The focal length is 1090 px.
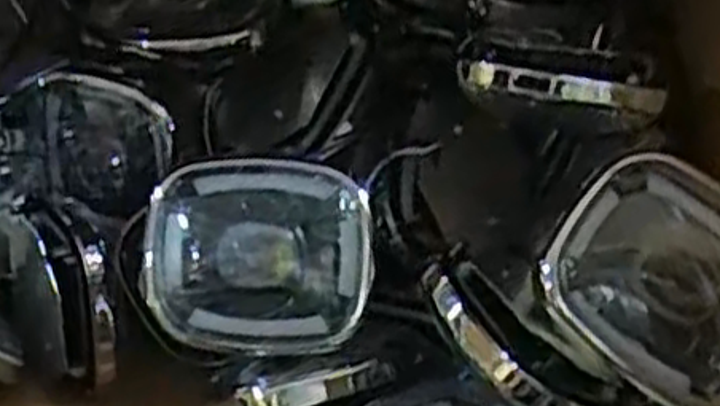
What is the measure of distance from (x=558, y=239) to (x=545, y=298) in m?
0.028

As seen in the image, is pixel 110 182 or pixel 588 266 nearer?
pixel 588 266

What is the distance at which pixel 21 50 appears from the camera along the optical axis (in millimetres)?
617

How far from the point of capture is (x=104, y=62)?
2.011 ft

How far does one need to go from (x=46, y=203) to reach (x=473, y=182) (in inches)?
9.57

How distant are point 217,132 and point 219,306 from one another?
13.7cm

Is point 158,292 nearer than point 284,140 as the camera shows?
Yes

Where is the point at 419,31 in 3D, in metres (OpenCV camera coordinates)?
(0.035, -0.102, 0.661)

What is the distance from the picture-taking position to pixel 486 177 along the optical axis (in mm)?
601

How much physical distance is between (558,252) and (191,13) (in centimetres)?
26.7

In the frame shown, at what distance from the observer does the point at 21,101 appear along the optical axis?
1.975 feet

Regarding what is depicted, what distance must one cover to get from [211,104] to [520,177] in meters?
0.182

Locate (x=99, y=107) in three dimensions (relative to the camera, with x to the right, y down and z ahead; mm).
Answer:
(-147, -54, 608)

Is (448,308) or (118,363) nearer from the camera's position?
(448,308)

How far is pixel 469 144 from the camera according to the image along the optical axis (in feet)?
1.970

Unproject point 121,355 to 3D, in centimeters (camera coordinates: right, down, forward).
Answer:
(-13.8, 8.9, 61.8)

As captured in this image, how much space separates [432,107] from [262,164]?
12.6cm

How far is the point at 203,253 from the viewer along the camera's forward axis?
0.539 m

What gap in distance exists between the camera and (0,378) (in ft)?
1.940

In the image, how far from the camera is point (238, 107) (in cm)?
63.7

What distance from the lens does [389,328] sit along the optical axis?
575 millimetres
